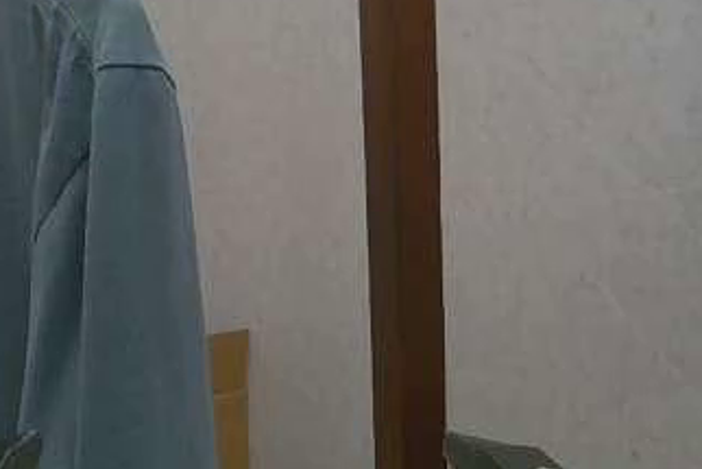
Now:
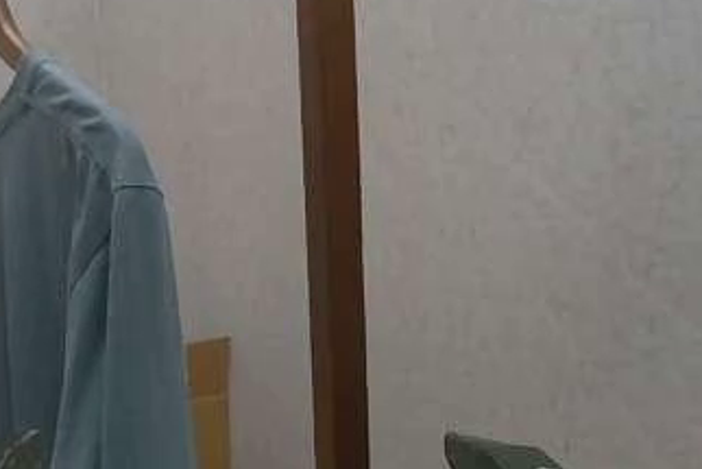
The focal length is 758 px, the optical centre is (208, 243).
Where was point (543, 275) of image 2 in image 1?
[609, 257]
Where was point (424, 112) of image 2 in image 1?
[467, 77]
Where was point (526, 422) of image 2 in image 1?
[587, 424]
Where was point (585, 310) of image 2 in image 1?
[659, 297]
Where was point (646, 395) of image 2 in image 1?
out of view
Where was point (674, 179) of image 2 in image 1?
out of view
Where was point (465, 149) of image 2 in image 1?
[516, 117]
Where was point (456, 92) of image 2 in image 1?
[506, 53]
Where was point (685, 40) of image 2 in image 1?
out of view
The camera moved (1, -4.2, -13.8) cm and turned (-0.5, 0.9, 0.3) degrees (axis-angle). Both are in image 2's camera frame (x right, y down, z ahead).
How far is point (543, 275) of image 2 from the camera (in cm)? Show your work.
Match in image 1: (609, 257)
Lens distortion: small
Corrected for the turn = (609, 257) rotated by (0.5, -0.9, -0.3) degrees = (594, 248)
Shift in x = 594 - 543 = 51 px
Pixels from centre = 594 - 208 = 386 px
Depth = (focal length * move right - pixels from centre * move ahead) / shift = (758 * 1 - 386 * (-13.8)) / 51 = (758 - (-5326.8)) / 51 = 6084.8 / 51 = 119.3 cm
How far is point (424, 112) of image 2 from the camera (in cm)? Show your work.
Match in image 1: (467, 77)
Lens distortion: small
Corrected for the turn = (467, 77) rotated by (0.5, -0.9, -0.3) degrees = (453, 70)
Shift in y = 70 - 112 = -42 px
Pixels from centre = 70 - 243 = -173 px
Depth = (focal length * move down - pixels from centre * move ahead) / shift = (758 * (-4.2) - (-173) * (-13.8)) / (-42) = (-3183.6 - 2387.4) / (-42) = -5571 / (-42) = 132.6 cm
